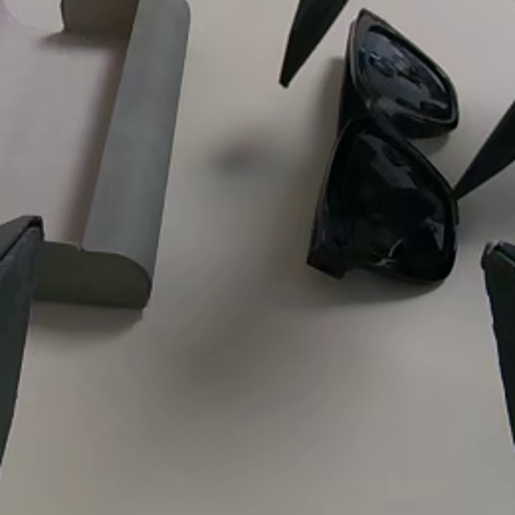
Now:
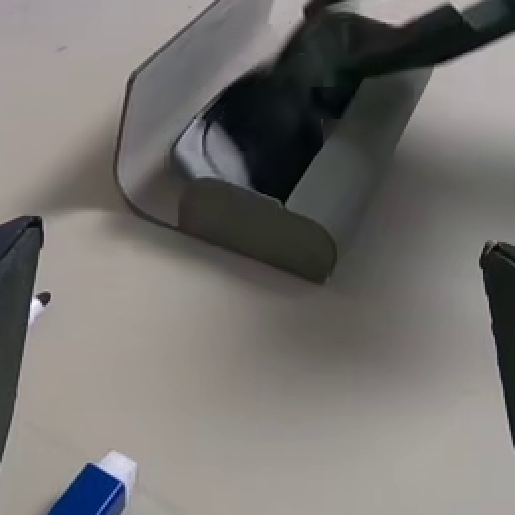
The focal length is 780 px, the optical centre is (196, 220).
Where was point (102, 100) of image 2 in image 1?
out of view
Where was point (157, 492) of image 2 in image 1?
out of view
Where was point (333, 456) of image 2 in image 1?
[208, 501]
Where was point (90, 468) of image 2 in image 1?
out of view
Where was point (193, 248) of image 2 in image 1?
out of view
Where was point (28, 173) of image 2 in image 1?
out of view
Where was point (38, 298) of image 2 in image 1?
out of view
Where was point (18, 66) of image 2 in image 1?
out of view
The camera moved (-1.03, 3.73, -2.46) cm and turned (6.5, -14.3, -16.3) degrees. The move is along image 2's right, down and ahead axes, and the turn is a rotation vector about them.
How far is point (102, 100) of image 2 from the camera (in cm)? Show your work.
Match in image 1: out of view, so can't triangulate
Estimated depth ≈ 34.4 cm
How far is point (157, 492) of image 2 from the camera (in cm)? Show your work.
Match in image 1: out of view, so can't triangulate
Estimated depth ≈ 20.7 cm
